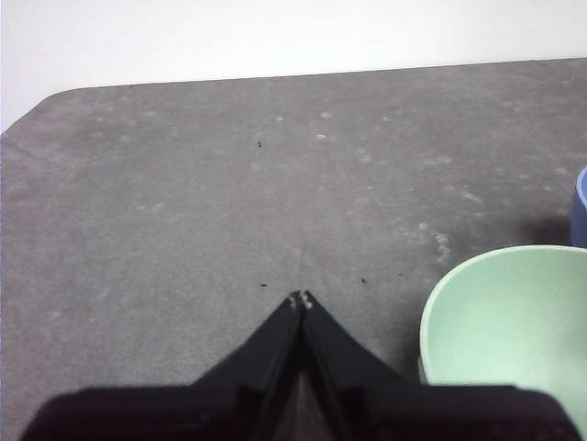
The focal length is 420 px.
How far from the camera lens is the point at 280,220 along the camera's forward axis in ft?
1.241

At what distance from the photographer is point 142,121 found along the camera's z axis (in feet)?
1.957

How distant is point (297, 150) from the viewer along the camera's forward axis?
50.0cm

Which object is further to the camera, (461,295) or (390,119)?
(390,119)

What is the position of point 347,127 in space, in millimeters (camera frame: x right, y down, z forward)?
(62, -124, 552)

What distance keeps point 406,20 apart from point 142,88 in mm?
478

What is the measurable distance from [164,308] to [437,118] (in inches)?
17.39

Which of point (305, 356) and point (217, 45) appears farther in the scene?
point (217, 45)

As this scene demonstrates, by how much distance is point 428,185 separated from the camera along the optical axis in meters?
0.420

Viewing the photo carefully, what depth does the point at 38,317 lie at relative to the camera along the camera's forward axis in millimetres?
292

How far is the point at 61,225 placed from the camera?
38.4 cm

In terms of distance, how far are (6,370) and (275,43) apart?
0.642 metres

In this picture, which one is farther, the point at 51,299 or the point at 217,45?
the point at 217,45

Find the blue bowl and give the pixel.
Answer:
(580, 207)

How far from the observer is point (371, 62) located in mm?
770

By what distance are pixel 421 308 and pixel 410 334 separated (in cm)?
2.6

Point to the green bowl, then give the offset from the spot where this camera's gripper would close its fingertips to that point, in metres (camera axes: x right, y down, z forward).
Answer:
[509,325], offset (0.112, 0.029, 0.091)

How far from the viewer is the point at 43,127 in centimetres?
59.4

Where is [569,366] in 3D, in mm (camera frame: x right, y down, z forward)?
(141, 76, 219)
